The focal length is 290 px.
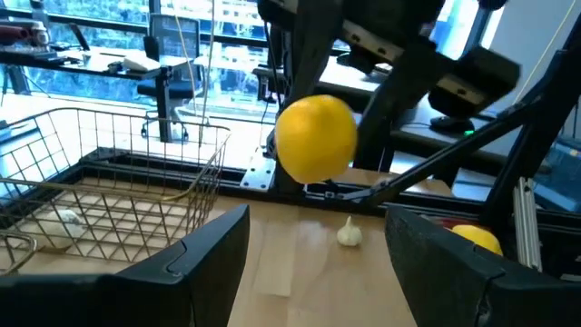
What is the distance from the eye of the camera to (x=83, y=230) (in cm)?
39.0

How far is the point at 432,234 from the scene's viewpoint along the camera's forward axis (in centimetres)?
7.8

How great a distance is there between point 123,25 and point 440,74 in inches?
135.66

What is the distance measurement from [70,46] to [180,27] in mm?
1003

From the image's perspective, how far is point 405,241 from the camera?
0.090 meters

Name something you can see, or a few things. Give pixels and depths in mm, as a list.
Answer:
- lemon [315,139]: 158 mm

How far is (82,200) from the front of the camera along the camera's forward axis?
45.4 cm

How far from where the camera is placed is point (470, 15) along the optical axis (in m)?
2.635

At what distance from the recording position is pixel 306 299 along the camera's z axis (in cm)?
34.2

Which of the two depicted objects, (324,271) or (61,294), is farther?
(324,271)

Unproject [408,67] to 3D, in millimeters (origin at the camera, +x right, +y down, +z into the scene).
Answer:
(72, -62, 182)

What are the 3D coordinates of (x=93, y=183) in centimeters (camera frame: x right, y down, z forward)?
(-33.5, 2.8, 49.0)

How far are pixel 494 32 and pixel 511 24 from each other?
132mm

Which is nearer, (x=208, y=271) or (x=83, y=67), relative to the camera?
(x=208, y=271)

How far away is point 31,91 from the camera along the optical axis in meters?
2.997

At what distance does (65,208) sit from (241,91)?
288.2cm

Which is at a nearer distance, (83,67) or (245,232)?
(245,232)

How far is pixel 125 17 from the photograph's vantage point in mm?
2808
